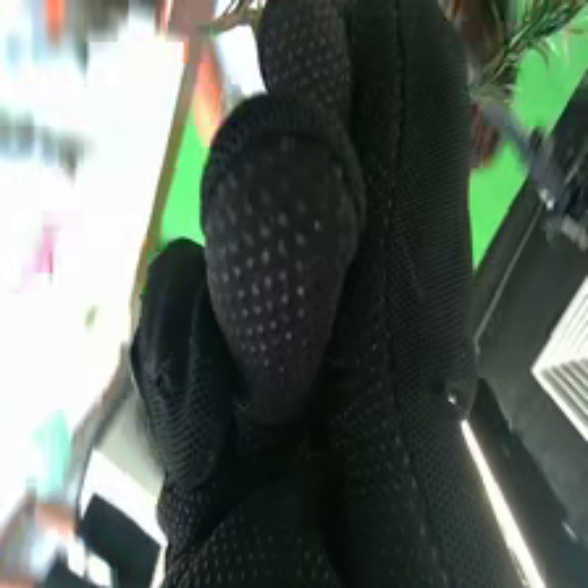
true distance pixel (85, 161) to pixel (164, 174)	0.129 metres.
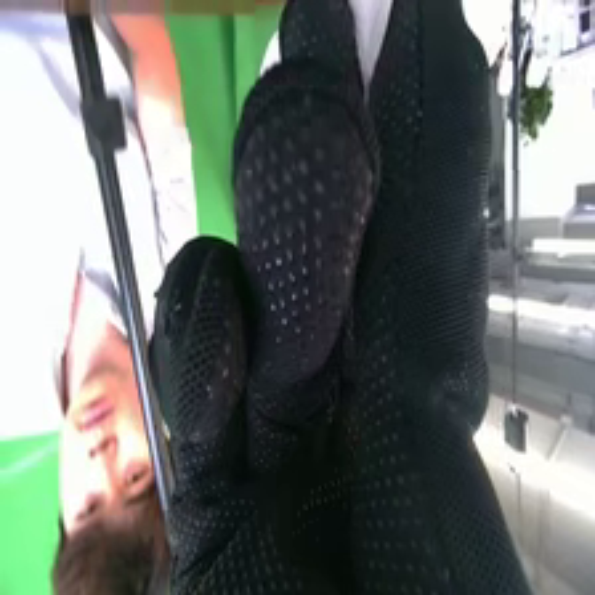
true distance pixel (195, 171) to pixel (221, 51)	0.287 metres.
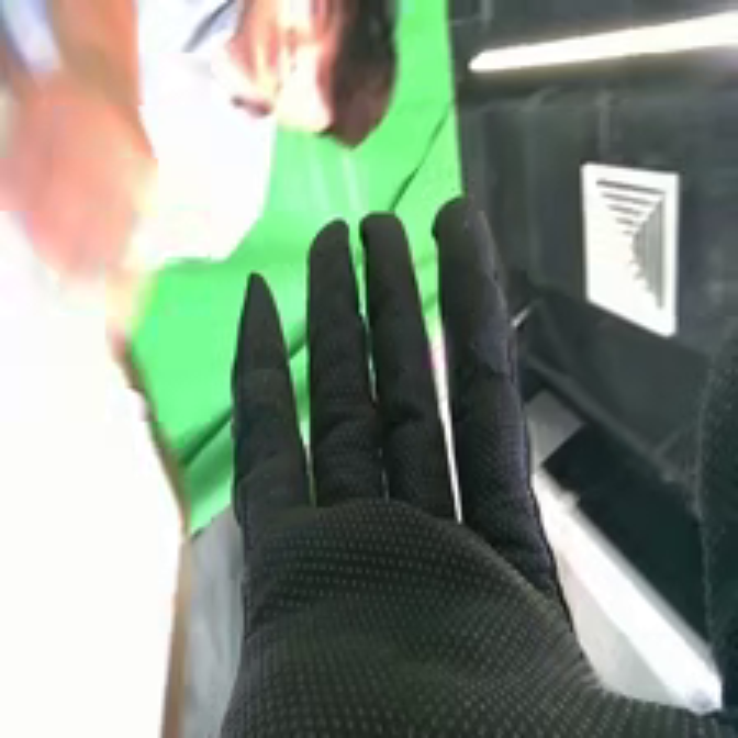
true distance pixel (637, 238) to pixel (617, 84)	0.442 metres.
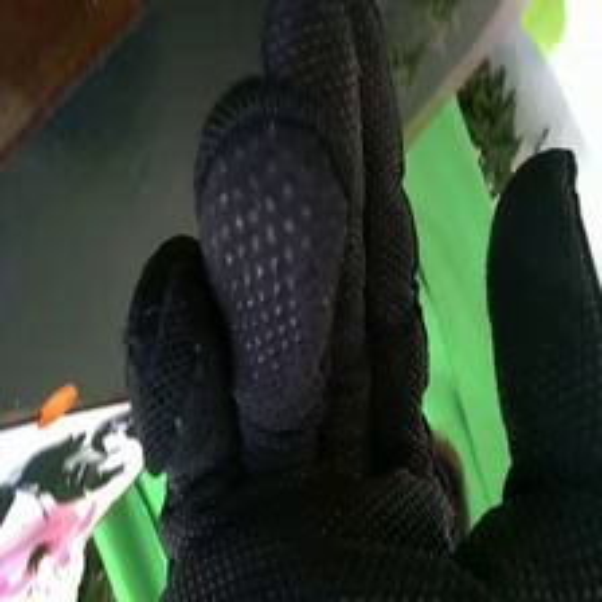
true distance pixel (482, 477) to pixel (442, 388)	0.248 metres.
